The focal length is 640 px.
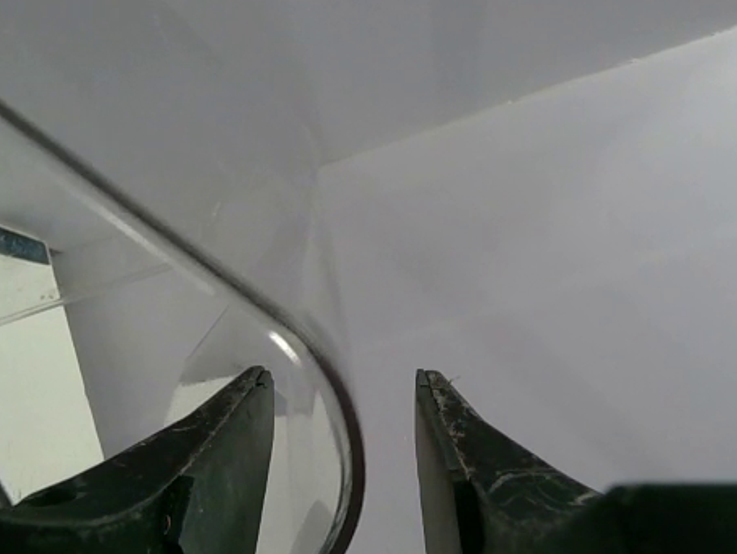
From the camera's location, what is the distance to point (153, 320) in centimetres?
82.0

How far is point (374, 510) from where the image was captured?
2.503ft

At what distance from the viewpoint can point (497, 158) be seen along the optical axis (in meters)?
0.80

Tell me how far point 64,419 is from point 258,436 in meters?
0.65

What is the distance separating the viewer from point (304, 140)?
28.73 inches

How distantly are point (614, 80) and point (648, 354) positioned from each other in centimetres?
34.0

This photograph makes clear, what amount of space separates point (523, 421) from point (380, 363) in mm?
185

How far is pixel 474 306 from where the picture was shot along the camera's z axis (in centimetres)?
77.9

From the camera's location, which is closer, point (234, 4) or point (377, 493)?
point (234, 4)

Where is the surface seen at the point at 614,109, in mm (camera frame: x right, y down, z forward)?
(303, -205, 795)

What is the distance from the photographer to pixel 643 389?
29.30 inches

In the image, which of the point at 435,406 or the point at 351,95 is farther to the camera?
the point at 351,95

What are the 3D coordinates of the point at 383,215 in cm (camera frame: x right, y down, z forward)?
(1.9, -7.6, 80.6)

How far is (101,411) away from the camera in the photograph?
80.6 cm

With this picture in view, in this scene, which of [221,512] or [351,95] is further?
[351,95]

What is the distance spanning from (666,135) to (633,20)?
15.5 centimetres

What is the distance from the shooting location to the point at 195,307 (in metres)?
0.82
